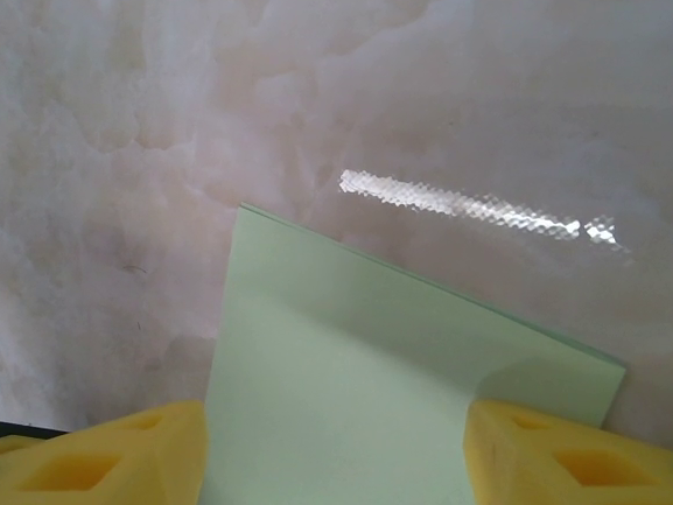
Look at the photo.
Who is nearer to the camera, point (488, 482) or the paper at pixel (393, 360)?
point (488, 482)
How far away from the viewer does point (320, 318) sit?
about 11.4 centimetres
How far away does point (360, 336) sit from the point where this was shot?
about 10.8 centimetres
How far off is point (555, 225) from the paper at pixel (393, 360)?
about 4.5 centimetres
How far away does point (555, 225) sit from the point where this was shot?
about 8.2 centimetres
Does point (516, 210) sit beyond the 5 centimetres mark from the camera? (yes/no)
yes
